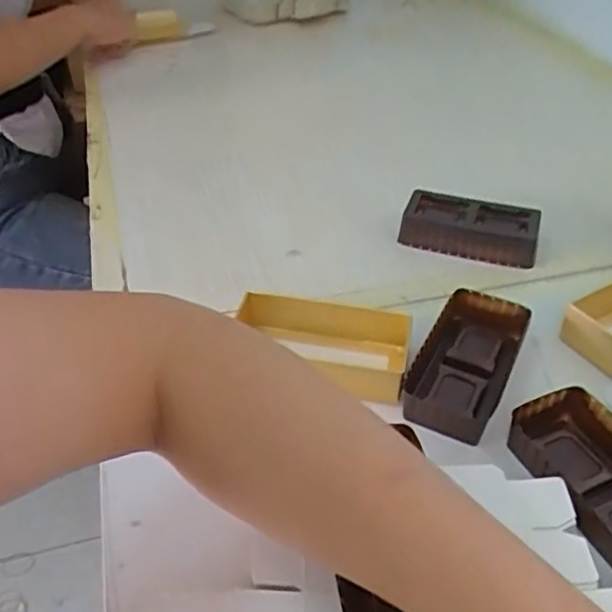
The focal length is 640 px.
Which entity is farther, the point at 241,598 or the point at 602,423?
the point at 602,423

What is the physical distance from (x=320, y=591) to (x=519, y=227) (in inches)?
13.58

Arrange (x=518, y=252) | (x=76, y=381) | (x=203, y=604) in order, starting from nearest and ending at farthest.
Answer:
(x=76, y=381) < (x=203, y=604) < (x=518, y=252)

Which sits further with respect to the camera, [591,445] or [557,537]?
[591,445]

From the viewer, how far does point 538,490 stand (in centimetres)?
33.2

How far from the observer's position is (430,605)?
23.1cm

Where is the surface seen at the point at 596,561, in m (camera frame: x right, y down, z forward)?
(0.136, 0.120, 0.300)

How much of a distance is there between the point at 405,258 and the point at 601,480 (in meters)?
0.24

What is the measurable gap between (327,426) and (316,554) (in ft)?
0.18

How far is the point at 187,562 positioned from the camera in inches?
12.25

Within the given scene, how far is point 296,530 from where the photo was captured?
25.7 centimetres

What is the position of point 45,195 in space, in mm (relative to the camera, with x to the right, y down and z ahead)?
(-402, -170, 985)

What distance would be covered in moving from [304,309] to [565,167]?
1.984 feet

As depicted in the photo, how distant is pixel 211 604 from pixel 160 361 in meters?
0.12

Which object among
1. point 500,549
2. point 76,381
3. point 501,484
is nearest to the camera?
point 500,549

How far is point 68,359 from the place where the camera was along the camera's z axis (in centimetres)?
24.0

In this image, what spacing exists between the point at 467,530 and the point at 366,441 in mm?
47

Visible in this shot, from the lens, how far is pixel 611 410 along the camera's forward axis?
1.208ft

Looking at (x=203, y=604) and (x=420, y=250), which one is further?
(x=420, y=250)

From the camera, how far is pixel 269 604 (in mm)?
291

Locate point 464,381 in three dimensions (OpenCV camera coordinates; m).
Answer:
(0.101, 0.049, 0.410)

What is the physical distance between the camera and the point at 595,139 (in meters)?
0.86

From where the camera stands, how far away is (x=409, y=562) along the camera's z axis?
0.767 ft
